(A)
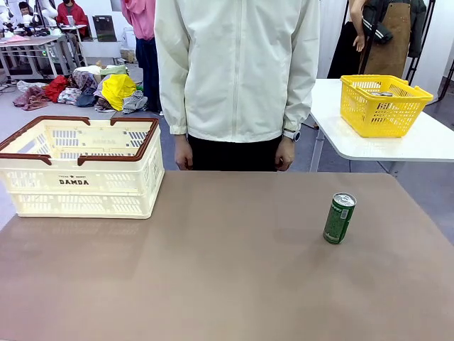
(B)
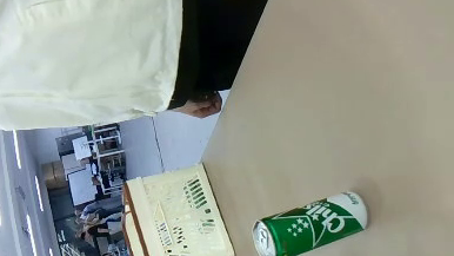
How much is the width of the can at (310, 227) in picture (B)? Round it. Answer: Around 5 cm, I'd say.
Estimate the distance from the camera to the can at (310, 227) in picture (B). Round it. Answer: Close to 46 cm.
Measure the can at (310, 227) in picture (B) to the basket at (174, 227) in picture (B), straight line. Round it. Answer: About 56 cm.
